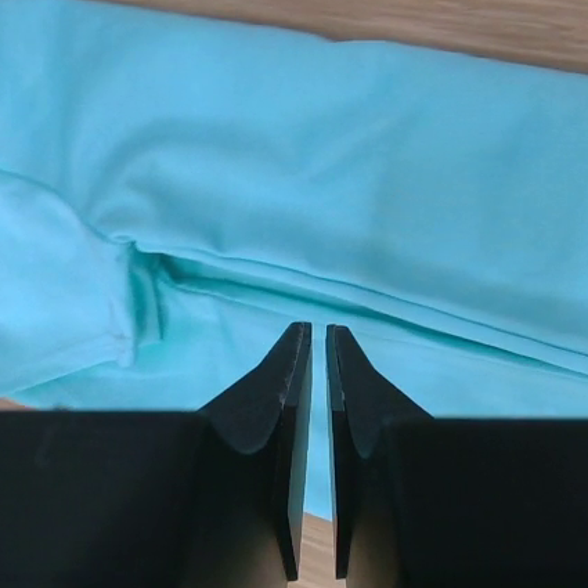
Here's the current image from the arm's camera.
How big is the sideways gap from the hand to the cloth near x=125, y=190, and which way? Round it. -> left 4 inches
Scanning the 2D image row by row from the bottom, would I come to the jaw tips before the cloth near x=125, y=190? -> yes
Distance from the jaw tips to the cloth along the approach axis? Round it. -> 5 inches
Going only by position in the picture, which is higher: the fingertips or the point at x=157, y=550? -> the fingertips
